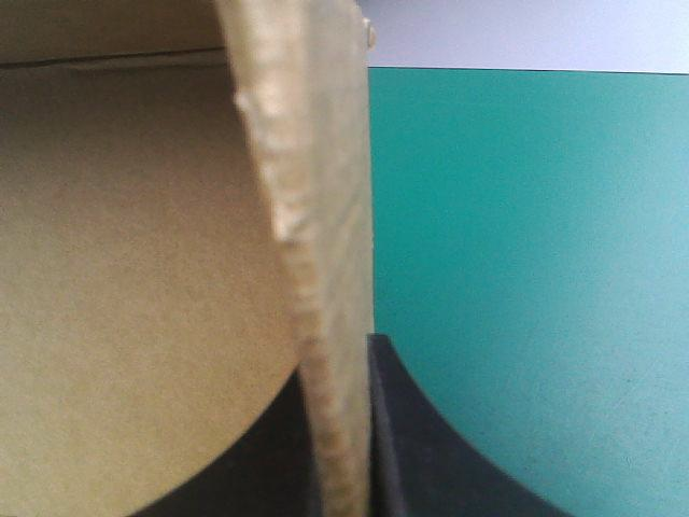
Question: When you look at this photo, can you tell me which of the two, the point at (x=398, y=197) or the point at (x=89, y=343), is positioned farther away from the camera that took it? Tell me briefly.
Answer: I'd go with the point at (x=398, y=197).

Question: Compute the depth difference, the point at (x=643, y=459) minus the point at (x=276, y=419). Tell me briefly.
Answer: Approximately 29 cm.

Question: What's the depth of the point at (x=480, y=500) in this frame? Tell me briefly.
Answer: That's 6 cm.

Question: How far away from the viewer does the point at (x=254, y=488) sit? Tell me briefly.
Answer: Maybe 6 cm.

Question: Now find how far the point at (x=164, y=259) is from the point at (x=398, y=197). Tell me briefly.
Answer: Around 41 cm, point to point.

Question: what is distance of the point at (x=164, y=259) to the camera
Tell me briefly.
Answer: The camera is 19 cm from the point at (x=164, y=259).

Question: What is the distance between the point at (x=89, y=343) and the point at (x=643, y=459), measured point to point? Tell me briefly.
Answer: It's about 37 cm.

